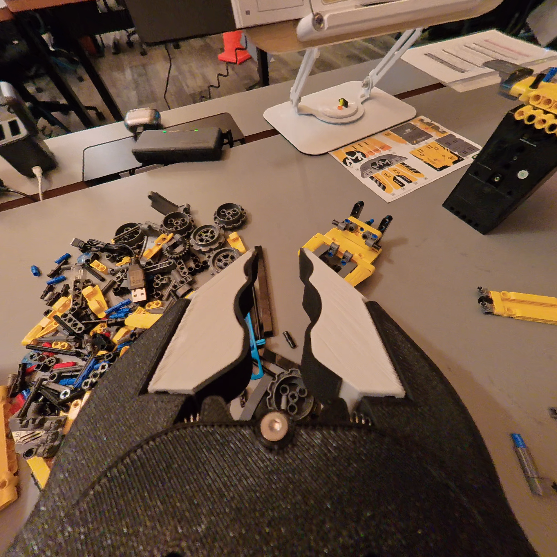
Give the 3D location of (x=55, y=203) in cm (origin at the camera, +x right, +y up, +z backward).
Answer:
(-30.9, 10.4, -32.4)

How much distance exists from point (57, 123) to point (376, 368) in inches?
101.32

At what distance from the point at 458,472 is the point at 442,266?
243mm

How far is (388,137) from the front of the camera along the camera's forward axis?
0.365 meters

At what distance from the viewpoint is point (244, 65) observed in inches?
94.47

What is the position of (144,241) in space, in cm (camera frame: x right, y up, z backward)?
(-15.5, 4.3, -26.9)

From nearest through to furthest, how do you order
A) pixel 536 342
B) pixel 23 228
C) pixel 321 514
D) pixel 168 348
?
pixel 321 514 < pixel 168 348 < pixel 536 342 < pixel 23 228

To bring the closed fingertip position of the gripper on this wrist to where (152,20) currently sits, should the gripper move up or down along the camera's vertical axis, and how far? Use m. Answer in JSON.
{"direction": "up", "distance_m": 0.215}

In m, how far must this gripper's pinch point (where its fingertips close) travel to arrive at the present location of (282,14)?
0.254

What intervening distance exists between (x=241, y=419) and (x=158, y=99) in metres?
2.780

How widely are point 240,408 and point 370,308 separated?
14.6cm

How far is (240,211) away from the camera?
28.1 cm

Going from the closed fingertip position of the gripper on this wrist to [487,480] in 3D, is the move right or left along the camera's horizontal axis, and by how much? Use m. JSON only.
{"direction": "right", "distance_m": 0.042}

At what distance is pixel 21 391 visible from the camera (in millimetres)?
196

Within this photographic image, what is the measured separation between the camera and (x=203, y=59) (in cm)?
252.6

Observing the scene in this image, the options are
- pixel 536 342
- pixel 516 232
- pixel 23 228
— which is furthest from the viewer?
pixel 23 228

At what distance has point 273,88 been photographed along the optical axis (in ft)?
1.553

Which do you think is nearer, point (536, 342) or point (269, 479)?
point (269, 479)

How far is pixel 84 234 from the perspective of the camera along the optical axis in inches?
11.48

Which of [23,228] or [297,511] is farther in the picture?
[23,228]

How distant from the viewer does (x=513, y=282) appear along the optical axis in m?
0.230

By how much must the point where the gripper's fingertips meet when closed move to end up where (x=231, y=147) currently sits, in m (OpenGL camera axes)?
(-0.078, 0.201, -0.232)

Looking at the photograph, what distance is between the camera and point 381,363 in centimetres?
7.1

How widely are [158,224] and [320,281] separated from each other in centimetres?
26.3

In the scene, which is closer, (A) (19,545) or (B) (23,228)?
(A) (19,545)

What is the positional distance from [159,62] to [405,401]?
370.6cm

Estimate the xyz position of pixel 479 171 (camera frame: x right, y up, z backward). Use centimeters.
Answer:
(20.2, 10.8, -23.5)
